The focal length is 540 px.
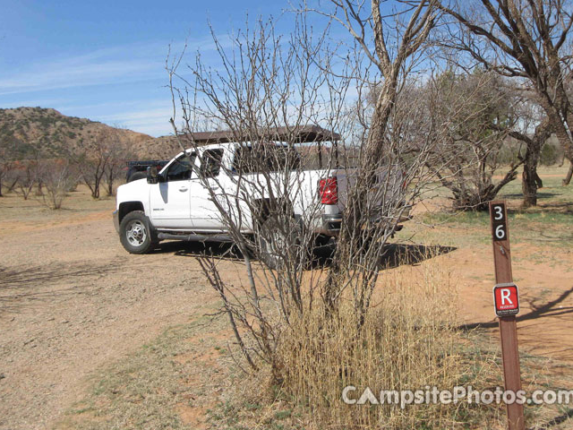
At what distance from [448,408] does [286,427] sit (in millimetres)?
1061

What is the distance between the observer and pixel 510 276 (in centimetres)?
311

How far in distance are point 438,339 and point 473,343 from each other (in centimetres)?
121

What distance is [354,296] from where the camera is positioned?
402 cm

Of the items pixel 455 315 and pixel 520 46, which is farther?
pixel 520 46

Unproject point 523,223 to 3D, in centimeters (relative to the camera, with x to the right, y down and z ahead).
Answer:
(588, 21, 1344)

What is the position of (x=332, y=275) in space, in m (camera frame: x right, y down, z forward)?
(0.36, 0.47, 4.16)

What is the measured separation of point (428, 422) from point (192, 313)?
12.1ft

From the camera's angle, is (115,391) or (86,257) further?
(86,257)

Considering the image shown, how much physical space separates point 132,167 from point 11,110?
63899 mm

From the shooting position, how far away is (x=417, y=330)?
4.04m

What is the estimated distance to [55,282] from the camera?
8268mm

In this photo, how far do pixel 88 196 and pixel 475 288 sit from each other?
99.9 feet

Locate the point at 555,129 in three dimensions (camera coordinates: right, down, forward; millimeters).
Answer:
(4652, -1479, 9365)

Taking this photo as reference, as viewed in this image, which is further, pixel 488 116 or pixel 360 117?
pixel 488 116

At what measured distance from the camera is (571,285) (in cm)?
746

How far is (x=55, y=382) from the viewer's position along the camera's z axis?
460cm

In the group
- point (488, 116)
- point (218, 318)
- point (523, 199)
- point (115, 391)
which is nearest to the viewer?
point (115, 391)

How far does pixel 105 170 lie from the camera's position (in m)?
35.2

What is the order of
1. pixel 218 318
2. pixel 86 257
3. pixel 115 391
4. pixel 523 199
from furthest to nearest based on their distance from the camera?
pixel 523 199
pixel 86 257
pixel 218 318
pixel 115 391

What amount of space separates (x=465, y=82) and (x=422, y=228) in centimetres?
409

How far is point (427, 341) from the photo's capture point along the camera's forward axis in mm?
3919

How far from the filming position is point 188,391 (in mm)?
4201
